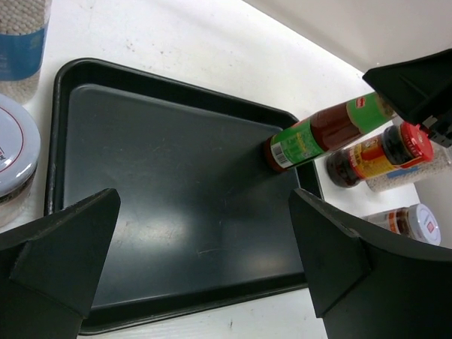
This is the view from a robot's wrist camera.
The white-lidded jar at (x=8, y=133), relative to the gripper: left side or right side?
left
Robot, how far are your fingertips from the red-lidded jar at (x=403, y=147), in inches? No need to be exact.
around 14 inches
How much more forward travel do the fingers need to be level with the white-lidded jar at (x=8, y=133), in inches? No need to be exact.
around 1 inch
